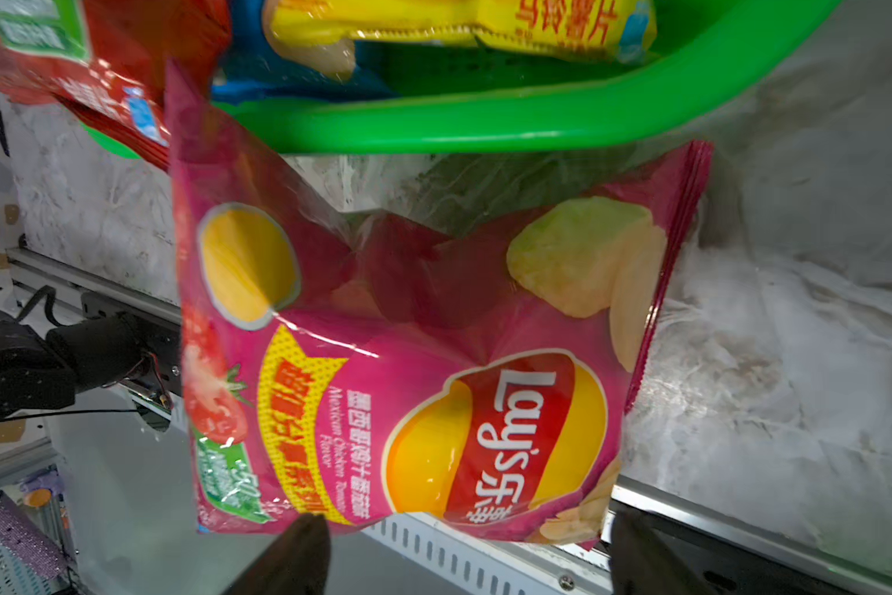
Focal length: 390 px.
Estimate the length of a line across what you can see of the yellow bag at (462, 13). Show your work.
Actual size ≈ 15.7 cm
Endpoints: (273, 13), (653, 13)
Size in pixels = 653 - 273 = 380 px
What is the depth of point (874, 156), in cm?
15.9
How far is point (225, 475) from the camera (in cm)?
15.8
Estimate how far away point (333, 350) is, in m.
0.120
